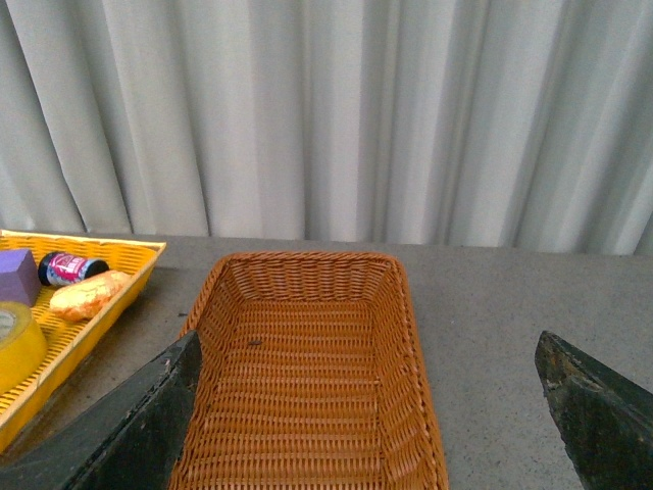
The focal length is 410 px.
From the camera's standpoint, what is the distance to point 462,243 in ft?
2.406

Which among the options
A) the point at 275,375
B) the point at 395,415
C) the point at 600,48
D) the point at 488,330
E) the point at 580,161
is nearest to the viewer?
the point at 395,415

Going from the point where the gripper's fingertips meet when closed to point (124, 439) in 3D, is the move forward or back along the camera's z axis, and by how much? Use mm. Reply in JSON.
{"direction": "back", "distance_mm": 32}

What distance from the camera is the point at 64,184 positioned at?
68.2cm

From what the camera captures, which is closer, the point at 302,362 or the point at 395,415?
the point at 395,415

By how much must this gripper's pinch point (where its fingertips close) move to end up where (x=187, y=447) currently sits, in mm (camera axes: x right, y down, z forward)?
(-130, 151, 253)

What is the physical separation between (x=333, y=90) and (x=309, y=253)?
250 millimetres

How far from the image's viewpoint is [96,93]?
0.619 meters

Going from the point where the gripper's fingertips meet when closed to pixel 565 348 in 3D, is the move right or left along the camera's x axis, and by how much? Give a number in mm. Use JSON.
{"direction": "right", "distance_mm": 45}

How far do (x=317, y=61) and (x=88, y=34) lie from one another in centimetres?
33.0

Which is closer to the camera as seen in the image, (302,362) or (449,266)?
(302,362)

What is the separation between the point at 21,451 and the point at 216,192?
44.1 centimetres

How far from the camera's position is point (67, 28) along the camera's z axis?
1.821 feet

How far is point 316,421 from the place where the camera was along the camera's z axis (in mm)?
382

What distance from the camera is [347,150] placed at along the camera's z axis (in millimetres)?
638

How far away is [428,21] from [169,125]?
0.398m

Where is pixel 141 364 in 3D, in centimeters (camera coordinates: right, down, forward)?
(-21.2, 13.1, 46.0)

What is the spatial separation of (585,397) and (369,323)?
425 millimetres

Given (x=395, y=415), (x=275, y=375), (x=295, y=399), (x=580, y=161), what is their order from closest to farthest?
(x=395, y=415) < (x=295, y=399) < (x=275, y=375) < (x=580, y=161)

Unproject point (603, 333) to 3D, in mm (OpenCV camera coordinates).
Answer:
(349, 105, 508)

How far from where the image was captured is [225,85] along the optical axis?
59.2cm

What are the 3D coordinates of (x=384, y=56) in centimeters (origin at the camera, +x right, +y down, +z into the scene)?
(8.4, -28.3, 59.1)

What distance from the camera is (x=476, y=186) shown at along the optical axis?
67.5cm

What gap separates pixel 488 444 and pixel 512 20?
1.730 feet

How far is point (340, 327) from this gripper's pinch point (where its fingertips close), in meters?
0.401

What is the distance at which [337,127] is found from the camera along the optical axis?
624mm

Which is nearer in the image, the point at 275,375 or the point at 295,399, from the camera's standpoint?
the point at 295,399
